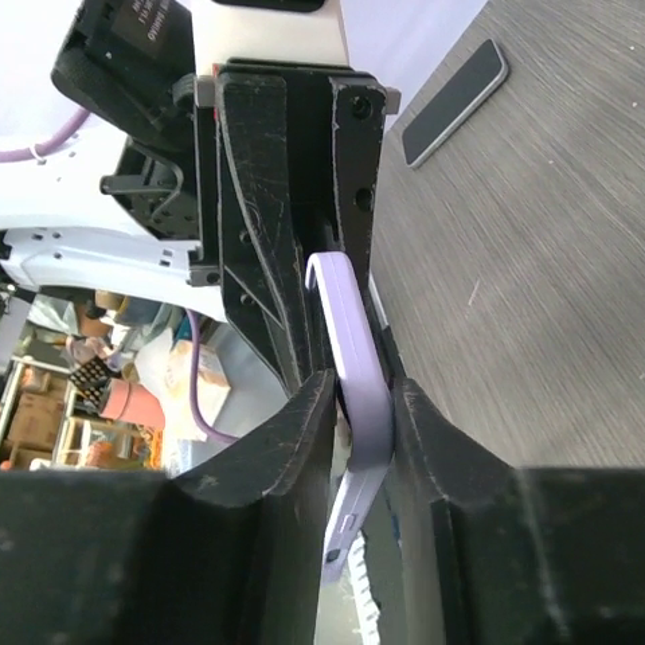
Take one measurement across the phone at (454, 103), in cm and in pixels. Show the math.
True size ≈ 14.6 cm
Endpoints: (405, 156), (502, 52)
Size in the image = √((502 - 405)² + (156 - 52)²) = 142 px
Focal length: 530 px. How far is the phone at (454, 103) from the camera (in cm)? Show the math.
Distance from the camera = focal length × true size / size in the image = 530 × 14.6 / 142 = 54.5 cm
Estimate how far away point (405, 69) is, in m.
0.68
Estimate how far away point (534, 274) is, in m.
0.41
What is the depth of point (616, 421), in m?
0.33
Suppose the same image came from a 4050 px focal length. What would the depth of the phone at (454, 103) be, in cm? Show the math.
Distance from the camera = focal length × true size / size in the image = 4050 × 14.6 / 142 = 416.4 cm
